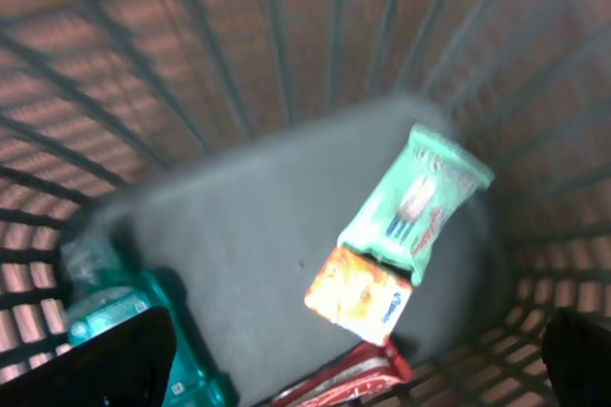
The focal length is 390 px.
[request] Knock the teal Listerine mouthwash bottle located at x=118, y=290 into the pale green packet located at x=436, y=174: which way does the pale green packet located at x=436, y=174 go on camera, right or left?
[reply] right
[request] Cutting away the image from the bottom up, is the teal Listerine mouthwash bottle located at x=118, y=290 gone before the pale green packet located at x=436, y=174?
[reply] yes
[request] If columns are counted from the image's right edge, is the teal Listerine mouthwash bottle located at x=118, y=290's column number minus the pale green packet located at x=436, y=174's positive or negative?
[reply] positive
